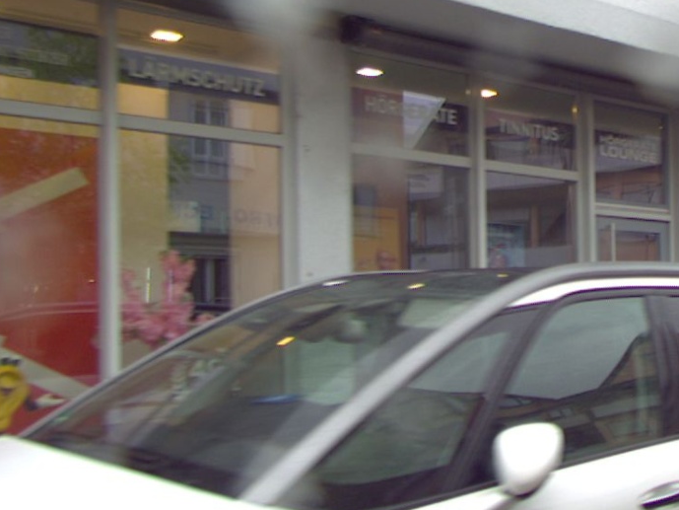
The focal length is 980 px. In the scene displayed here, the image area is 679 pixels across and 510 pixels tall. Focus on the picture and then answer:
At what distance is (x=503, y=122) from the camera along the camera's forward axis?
753 cm

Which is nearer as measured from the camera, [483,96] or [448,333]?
[448,333]

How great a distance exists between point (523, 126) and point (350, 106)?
157cm

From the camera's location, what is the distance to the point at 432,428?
160 inches

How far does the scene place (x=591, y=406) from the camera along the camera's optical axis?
3.29m

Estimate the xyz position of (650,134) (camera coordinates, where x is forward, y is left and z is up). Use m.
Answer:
(8.46, -2.77, 1.04)

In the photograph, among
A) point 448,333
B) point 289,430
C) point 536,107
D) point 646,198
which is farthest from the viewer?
point 536,107

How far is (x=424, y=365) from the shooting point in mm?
2520

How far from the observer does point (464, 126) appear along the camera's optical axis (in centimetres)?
741

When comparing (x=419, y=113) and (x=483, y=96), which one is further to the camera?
(x=483, y=96)

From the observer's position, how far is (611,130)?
320 inches

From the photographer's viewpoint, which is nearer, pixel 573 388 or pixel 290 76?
pixel 573 388

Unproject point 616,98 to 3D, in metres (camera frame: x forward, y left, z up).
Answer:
(8.17, -2.37, 1.29)

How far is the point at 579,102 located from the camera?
26.1 feet

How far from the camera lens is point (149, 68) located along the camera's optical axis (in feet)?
20.1

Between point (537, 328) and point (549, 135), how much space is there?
5191 mm

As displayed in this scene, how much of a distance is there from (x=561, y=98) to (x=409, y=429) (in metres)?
5.28

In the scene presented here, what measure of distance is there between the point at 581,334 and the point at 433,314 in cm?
58

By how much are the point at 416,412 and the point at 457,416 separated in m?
0.23

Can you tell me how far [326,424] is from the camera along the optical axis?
4104mm

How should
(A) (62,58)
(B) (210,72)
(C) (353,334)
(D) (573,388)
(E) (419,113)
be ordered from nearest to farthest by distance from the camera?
(C) (353,334)
(D) (573,388)
(A) (62,58)
(B) (210,72)
(E) (419,113)

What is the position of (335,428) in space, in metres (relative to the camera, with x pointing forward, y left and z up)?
(4.16, 0.01, -0.71)

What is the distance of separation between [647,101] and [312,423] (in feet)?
18.0
